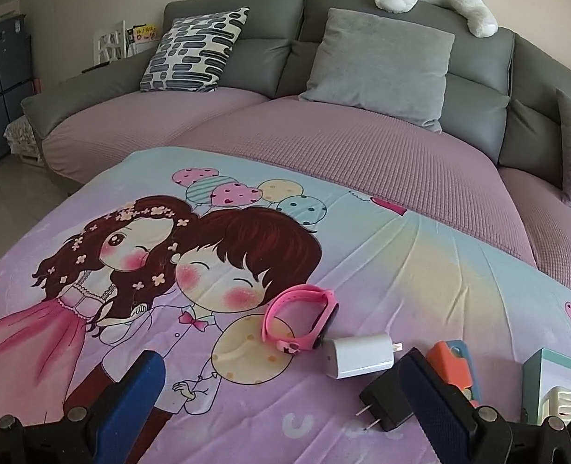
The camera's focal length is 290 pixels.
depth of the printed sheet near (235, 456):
14.0 centimeters
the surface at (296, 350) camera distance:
19.9 centimeters
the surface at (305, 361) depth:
20.0 centimeters
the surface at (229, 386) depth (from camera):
18.1 centimeters
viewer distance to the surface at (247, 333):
21.7 centimeters
